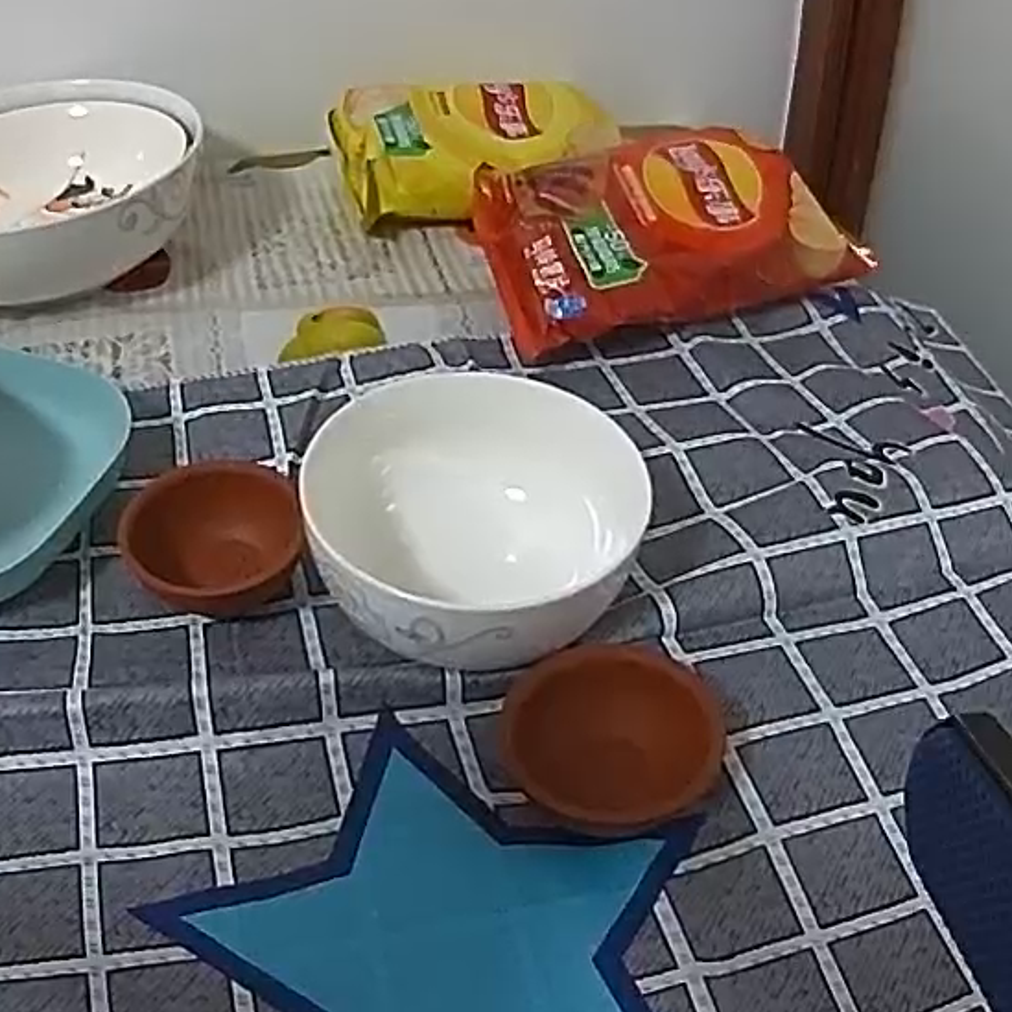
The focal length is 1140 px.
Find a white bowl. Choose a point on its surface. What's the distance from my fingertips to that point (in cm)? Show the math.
Where the fingertips would meet: pixel (440, 707), depth ≈ 12.9 cm
White bowl: pixel (478, 513), depth ≈ 43.3 cm
Forward = object depth − fingertip depth = 43.3 − 12.9 = 30.4 cm
Right of the fingertips ≈ 1.7 cm
Down from the fingertips ≈ 0.9 cm
Total distance = √(forward² + right² + down²) = √(30.4² + 1.7² + 0.9²) = 30.5 cm
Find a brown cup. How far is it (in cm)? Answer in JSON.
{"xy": [216, 541], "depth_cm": 43.3}
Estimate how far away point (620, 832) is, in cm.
32.2
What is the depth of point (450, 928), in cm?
31.3
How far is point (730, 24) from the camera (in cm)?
75.5
